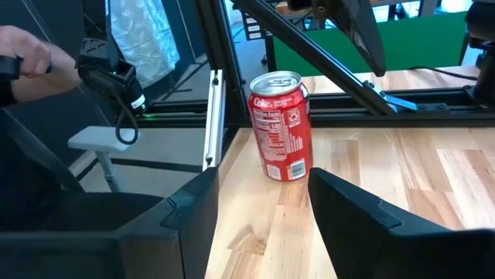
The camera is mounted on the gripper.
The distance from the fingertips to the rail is 0.273 m.
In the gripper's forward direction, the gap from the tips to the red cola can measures 0.149 m.
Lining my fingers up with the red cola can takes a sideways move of 0.025 m right.
